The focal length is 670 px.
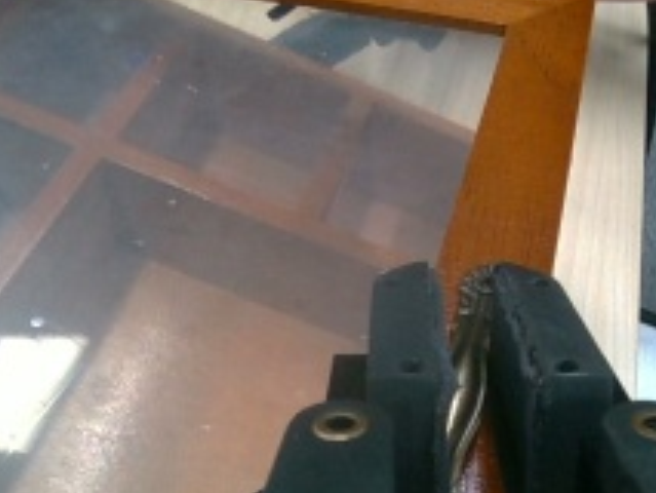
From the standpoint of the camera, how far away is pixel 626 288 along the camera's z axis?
29.0 cm

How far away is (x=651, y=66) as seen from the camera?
1.298 ft

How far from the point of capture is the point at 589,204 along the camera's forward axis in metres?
0.313

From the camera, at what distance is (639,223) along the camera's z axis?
0.314 metres
